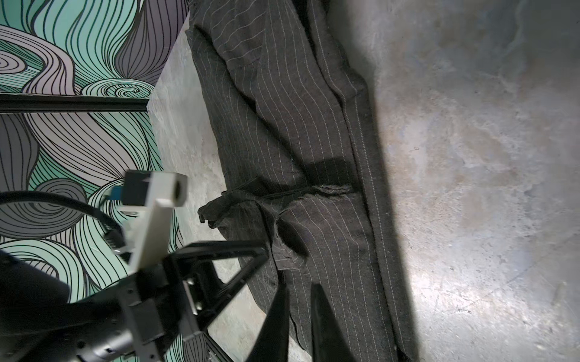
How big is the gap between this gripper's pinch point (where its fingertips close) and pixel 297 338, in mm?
237

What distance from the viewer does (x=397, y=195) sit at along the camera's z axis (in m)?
0.162

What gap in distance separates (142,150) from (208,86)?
1.726 feet

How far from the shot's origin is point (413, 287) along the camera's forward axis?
0.168 metres

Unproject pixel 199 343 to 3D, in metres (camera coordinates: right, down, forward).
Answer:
(-0.343, 0.537, 0.704)

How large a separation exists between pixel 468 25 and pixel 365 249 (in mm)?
155

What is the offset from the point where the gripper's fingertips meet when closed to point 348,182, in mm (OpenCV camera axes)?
(45, -47, 83)

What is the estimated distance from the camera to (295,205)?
192mm

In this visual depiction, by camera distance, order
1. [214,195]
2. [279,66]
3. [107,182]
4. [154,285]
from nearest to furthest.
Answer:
[154,285]
[279,66]
[214,195]
[107,182]

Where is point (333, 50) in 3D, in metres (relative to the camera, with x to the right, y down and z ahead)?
(0.026, -0.088, 0.150)

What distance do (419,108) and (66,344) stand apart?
307 millimetres

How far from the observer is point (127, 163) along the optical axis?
24.36 inches

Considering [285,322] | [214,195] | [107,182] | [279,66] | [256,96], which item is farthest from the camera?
[107,182]

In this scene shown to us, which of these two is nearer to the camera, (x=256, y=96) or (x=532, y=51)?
(x=532, y=51)

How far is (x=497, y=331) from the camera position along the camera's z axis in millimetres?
135

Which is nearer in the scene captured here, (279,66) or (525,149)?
(525,149)

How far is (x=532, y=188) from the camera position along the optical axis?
0.111 meters

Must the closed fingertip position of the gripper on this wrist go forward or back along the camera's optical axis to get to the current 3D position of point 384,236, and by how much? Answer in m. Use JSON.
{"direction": "forward", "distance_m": 0.069}

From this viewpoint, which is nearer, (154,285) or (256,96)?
(154,285)

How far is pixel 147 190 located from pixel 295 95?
0.518ft

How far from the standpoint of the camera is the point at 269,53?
19.3cm

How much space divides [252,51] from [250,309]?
41.5cm

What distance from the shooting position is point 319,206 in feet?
0.600

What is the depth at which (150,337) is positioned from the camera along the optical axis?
0.141 metres

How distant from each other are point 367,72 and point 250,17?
151mm

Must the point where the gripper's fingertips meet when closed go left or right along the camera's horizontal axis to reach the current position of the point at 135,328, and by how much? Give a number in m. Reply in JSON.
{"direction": "left", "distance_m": 0.112}

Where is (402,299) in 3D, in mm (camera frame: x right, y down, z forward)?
(86, 93, 166)
